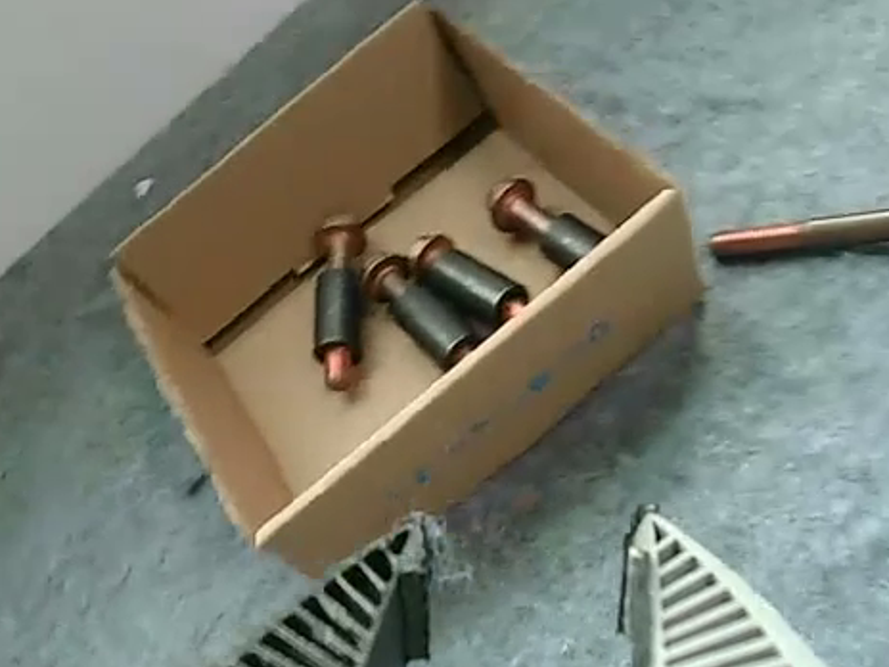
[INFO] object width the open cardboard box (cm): 15.8
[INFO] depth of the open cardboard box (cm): 25.0
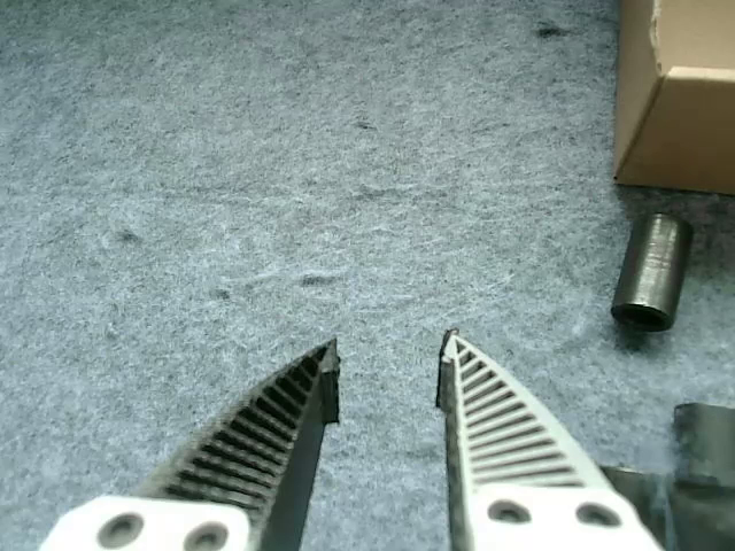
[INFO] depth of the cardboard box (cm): 14.7
